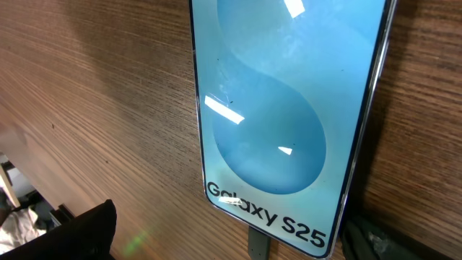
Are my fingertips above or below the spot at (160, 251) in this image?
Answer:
above
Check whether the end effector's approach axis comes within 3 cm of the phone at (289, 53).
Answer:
no
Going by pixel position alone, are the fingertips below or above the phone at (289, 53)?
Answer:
below
